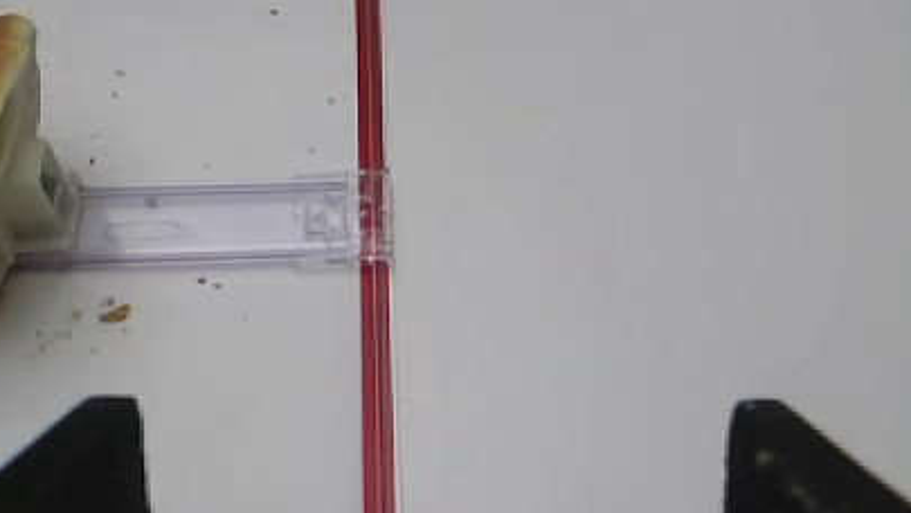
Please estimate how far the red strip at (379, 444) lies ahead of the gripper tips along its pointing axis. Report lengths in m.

0.201

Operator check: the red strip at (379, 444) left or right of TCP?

left

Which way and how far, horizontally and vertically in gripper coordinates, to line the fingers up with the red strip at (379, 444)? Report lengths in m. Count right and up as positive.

-0.018, -0.137

